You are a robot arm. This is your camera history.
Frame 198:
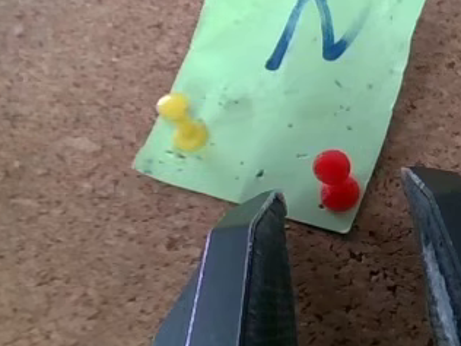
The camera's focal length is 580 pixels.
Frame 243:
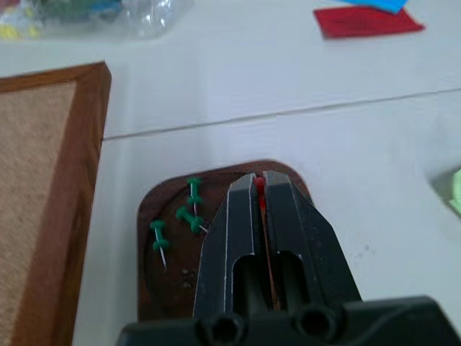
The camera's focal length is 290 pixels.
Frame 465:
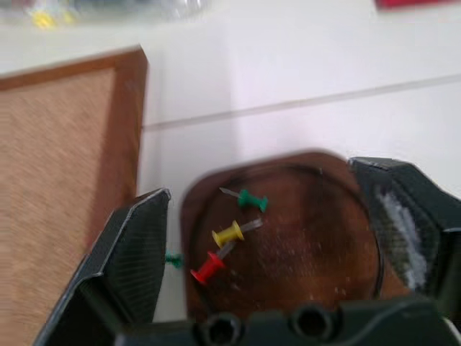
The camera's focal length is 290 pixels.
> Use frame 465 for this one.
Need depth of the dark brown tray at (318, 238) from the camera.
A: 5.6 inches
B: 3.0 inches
A: 5.6 inches
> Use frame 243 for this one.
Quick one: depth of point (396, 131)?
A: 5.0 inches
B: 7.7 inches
B: 7.7 inches
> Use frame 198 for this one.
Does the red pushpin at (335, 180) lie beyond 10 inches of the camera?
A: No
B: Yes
A: No
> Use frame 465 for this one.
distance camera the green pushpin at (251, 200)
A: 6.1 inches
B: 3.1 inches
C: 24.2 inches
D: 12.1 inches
A: 6.1 inches
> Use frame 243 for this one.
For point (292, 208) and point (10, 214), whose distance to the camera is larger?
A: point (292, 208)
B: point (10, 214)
B: point (10, 214)
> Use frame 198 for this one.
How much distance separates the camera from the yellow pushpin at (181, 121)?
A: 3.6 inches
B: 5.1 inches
B: 5.1 inches
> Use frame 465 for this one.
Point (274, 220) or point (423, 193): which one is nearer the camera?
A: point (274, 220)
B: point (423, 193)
B: point (423, 193)
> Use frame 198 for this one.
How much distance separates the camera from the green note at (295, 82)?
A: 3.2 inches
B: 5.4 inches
B: 5.4 inches
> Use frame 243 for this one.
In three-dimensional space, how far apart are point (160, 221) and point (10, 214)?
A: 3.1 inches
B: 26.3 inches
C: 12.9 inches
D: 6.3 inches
A: 3.1 inches
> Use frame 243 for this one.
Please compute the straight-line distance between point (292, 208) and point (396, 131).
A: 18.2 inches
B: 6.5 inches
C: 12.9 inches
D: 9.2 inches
B: 6.5 inches
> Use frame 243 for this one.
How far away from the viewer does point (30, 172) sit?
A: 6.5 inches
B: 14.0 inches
A: 6.5 inches
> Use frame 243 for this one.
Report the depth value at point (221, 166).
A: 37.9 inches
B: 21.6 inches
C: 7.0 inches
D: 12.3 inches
C: 7.0 inches
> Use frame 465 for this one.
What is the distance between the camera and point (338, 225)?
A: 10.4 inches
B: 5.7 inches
B: 5.7 inches
